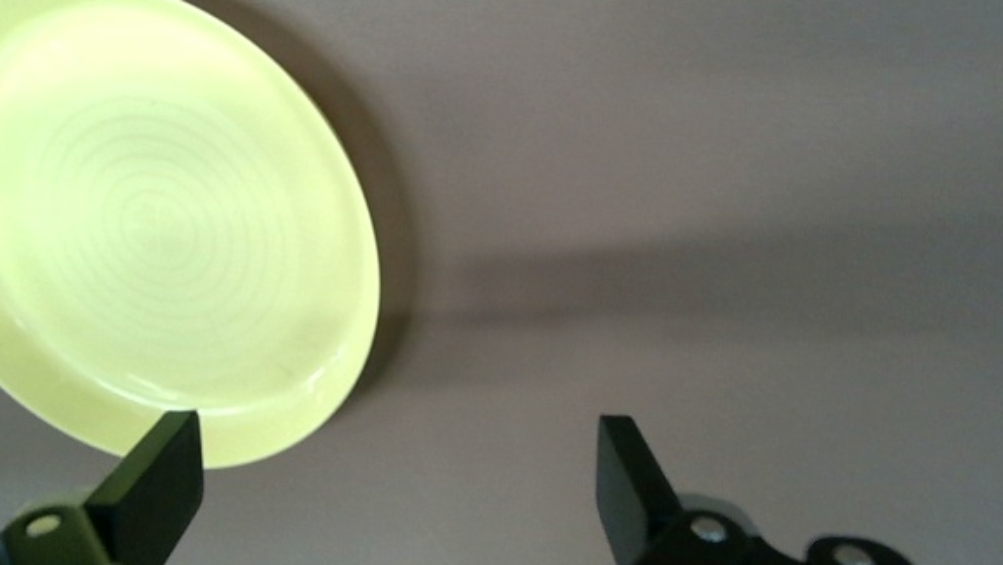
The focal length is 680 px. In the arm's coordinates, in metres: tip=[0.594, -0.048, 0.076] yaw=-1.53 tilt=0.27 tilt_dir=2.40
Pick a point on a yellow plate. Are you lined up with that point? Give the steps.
Yellow plate: at (131, 206)
Where the gripper would land: (460, 292)
Error right in the image ≈ -0.120 m
Error up in the image ≈ 0.027 m
Image right, in the arm's axes = (cos(yaw), sin(yaw)) = (cos(-1.53), sin(-1.53)) = (0.041, -0.999)
Image up, in the arm's axes = (-sin(yaw), cos(yaw)) = (0.999, 0.041)
Move = error right · image right + error up · image up = -0.120 · (0.041, -0.999) + 0.027 · (0.999, 0.041) = (0.022, 0.121) m
Target = tip + move = (0.594, -0.048) + (0.022, 0.121) = (0.616, 0.073) m
Distance to move = √(0.022² + 0.121²) = 0.123 m
Lined up (within 0.02 m)? 0.123 ≥ 0.02, so no
